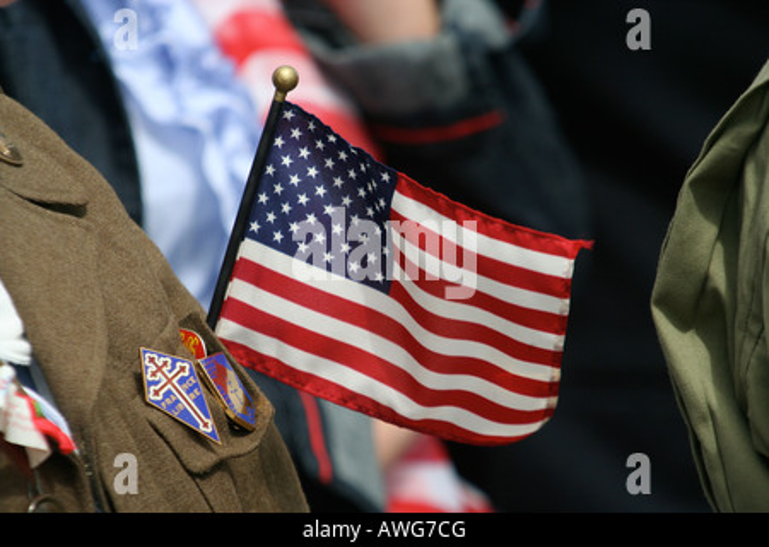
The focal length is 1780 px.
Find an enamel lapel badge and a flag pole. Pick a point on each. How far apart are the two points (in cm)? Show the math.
Enamel lapel badge: pixel (176, 390), depth ≈ 72.4 cm
Flag pole: pixel (252, 185), depth ≈ 79.3 cm
Difference in the image plane ≈ 9.0 cm
Depth difference = 79.3 - 72.4 = 6.9 cm
Straight-line distance = sqrt(difference in the image plane^2 + depth difference^2) = sqrt(9.0^2 + 6.9^2) = 11.3 cm
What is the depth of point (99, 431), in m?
0.693
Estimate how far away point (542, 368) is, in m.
0.812
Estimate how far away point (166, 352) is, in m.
0.730
